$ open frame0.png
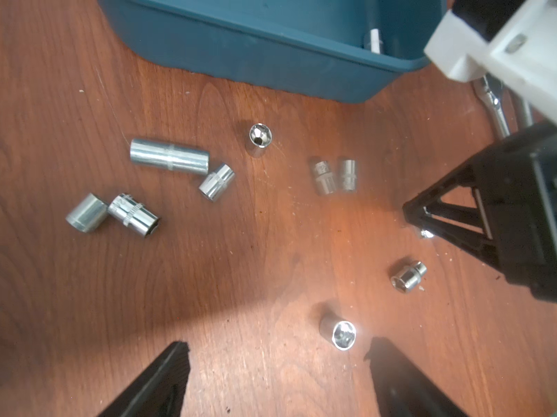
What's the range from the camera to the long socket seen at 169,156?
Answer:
Looks like 0.155 m.
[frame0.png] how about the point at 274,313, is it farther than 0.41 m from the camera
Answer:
No
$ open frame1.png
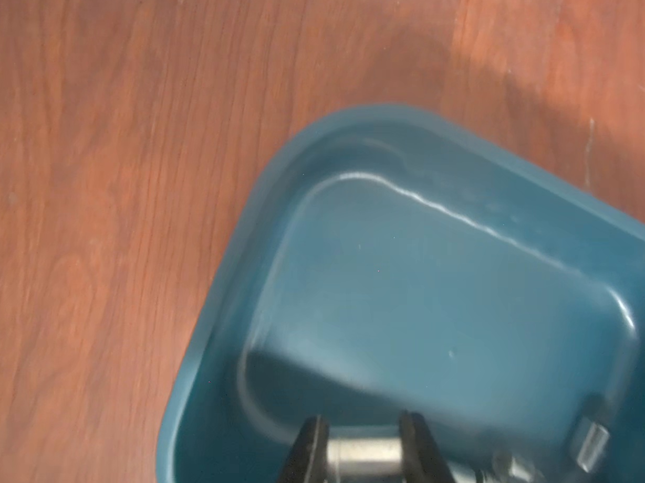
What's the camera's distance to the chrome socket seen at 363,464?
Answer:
Around 0.078 m.
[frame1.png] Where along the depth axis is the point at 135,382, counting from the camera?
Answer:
Roughly 0.192 m.
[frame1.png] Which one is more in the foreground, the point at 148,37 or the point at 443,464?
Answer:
The point at 443,464 is closer to the camera.
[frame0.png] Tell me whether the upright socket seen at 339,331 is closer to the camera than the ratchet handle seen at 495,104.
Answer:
Yes
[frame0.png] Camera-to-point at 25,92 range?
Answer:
Roughly 0.153 m.
